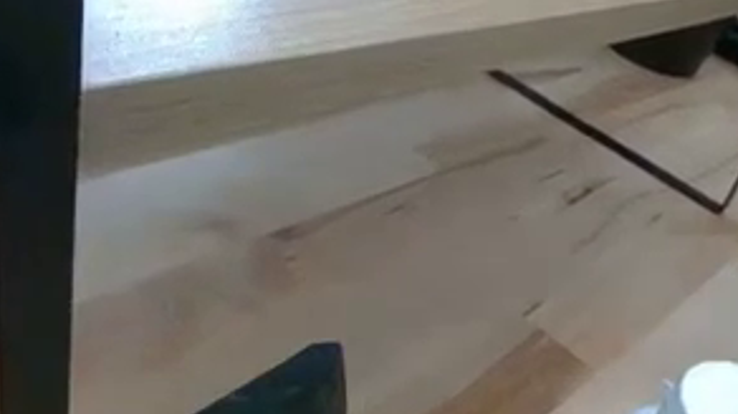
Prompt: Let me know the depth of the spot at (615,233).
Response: 40.6 cm.

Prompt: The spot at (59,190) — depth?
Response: 11.3 cm.

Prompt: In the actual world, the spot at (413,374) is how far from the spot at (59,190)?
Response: 19.8 cm.

